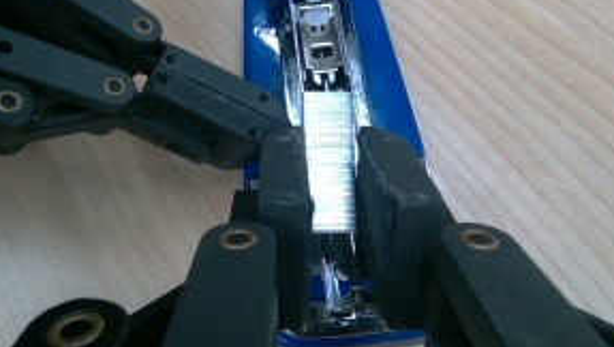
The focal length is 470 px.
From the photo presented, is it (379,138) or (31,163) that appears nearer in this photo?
(379,138)

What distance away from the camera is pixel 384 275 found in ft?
0.260

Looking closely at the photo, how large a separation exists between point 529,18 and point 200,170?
13.2 cm

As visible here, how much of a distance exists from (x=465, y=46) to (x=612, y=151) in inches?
2.32

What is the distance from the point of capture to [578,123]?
15.6 cm

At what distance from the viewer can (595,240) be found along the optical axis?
0.142 m

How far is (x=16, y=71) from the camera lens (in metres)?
0.094

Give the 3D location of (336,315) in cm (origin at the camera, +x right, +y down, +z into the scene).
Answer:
(0.7, 3.4, 11.6)

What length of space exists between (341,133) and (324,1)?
0.201 ft

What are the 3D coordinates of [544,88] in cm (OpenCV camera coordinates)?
(8.2, -2.9, 16.0)

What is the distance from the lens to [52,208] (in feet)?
0.508

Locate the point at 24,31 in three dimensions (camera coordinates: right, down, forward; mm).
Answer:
(-73, -37, 115)

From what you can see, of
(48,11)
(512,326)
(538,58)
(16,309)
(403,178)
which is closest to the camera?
(512,326)

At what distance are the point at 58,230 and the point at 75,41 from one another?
0.068 m

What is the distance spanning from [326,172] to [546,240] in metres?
0.086

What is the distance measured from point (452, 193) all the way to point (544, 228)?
2.9 cm

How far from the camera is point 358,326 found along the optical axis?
12.0 cm

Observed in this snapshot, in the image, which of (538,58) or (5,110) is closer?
(5,110)

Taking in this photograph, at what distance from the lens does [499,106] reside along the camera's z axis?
15.9cm

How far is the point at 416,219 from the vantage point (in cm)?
7.3

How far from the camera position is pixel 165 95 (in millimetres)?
111

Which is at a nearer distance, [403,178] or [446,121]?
[403,178]

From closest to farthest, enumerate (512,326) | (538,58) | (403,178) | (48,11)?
(512,326) → (403,178) → (48,11) → (538,58)
